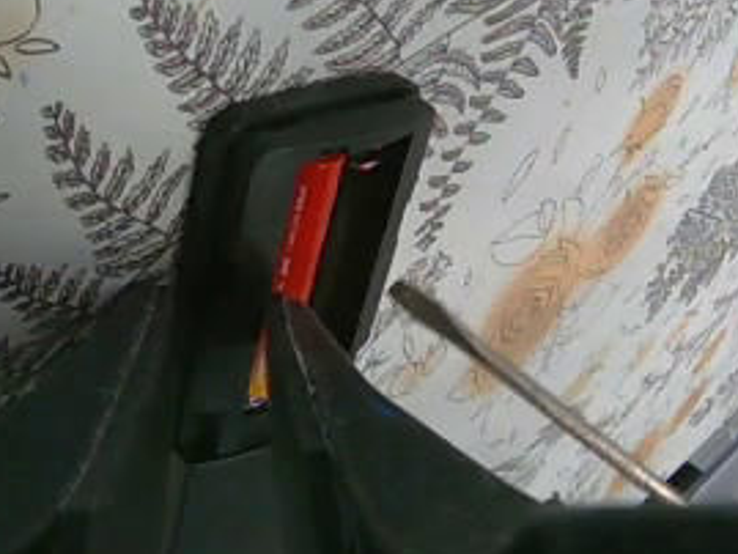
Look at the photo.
Let me know the depth of the spot at (618, 47).
(1) 43 cm
(2) 22 cm
Answer:
(2) 22 cm
How far away does the spot at (193, 47) sit from the point where this was shot?
(1) 9 cm
(2) 13 cm
Answer:
(2) 13 cm
What distance is there between the spot at (275, 311) and the spot at (20, 297)?
(1) 3 cm
(2) 5 cm
Answer:
(1) 3 cm
Checking: how far is the spot at (569, 105) from my camera right now?
(1) 10 cm
(2) 2 cm
(3) 5 cm
(4) 22 cm
Answer:
(4) 22 cm
I'm wondering how far the spot at (193, 47) is from the spot at (182, 234).
Answer:
3 cm.
What depth would a depth sensor at the camera report for the spot at (182, 234)?
(1) 15 cm
(2) 26 cm
Answer:
(1) 15 cm
What is the distance between the camera and the spot at (275, 311)?
(1) 13 cm
(2) 5 cm
(3) 21 cm
(4) 9 cm
Answer:
(1) 13 cm
